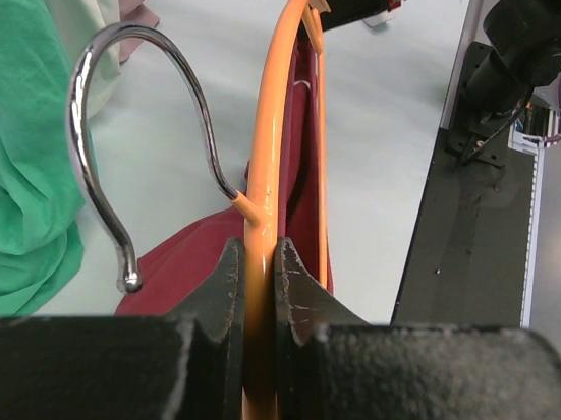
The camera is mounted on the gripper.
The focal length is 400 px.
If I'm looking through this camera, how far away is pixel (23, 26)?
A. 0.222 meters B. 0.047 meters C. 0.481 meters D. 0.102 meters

A.

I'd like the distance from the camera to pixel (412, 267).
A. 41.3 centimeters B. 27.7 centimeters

A.

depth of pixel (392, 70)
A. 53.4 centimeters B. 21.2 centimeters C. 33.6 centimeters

A.

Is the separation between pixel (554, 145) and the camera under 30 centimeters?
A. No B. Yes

A.

